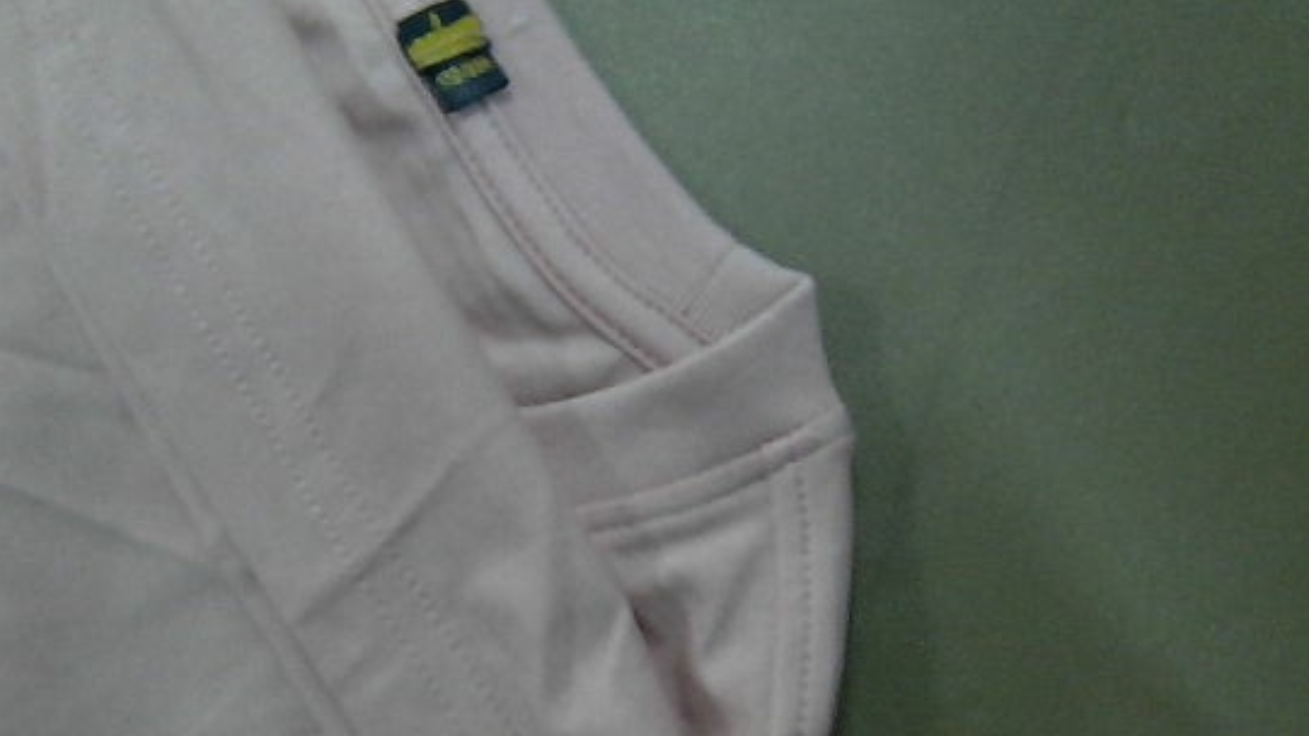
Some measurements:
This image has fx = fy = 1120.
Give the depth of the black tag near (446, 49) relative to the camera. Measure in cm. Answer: 18.2 cm
